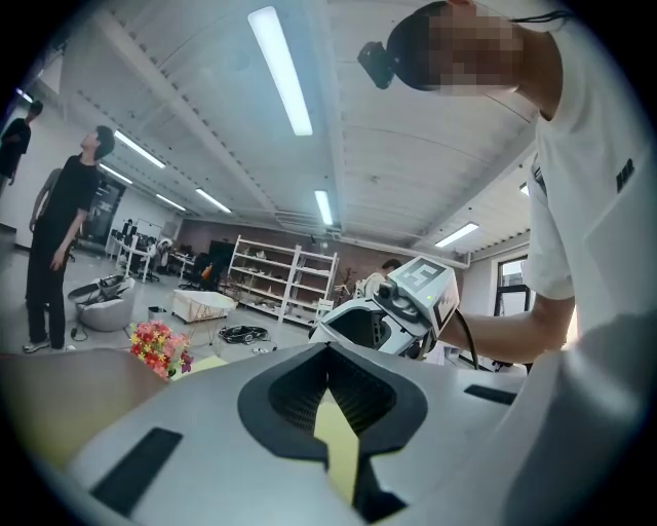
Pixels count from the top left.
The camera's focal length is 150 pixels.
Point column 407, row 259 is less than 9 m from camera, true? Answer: Yes.
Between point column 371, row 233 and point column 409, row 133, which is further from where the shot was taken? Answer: point column 371, row 233
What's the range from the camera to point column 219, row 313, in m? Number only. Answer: 2.72
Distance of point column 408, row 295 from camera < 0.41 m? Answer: Yes.
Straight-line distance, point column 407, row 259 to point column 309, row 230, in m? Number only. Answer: 3.00
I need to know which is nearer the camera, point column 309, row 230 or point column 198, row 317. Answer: point column 198, row 317
